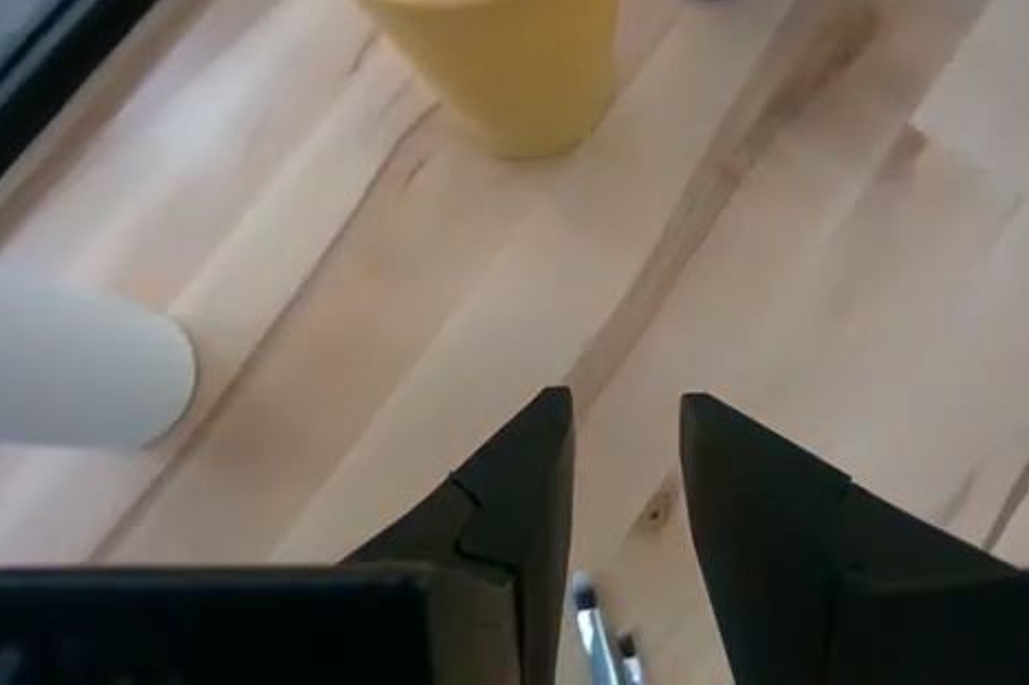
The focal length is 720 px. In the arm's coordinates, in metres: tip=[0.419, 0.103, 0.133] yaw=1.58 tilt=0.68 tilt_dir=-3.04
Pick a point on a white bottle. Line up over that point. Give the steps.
White bottle: at (3, 353)
Going straight down, the gripper lands at: (626, 480)
Gap right in the picture: about -0.154 m
Gap up in the picture: about 0.026 m
Picture right, in the arm's axes = (cos(yaw), sin(yaw)) = (cos(1.58), sin(1.58)) = (-0.009, 1.000)
Picture up, in the arm's axes = (-sin(yaw), cos(yaw)) = (-1.000, -0.009)
Move = gap right * picture right + gap up * picture up = -0.154 * (-0.009, 1.000) + 0.026 * (-1.000, -0.009) = (-0.025, -0.154) m
New position = tip + move = (0.419, 0.103) + (-0.025, -0.154) = (0.394, -0.051) m
Distance to move = sqrt((-0.025)^2 + (-0.154)^2) = 0.156 m
Lined up already (within 0.02 m)? 0.156 >= 0.02, so no
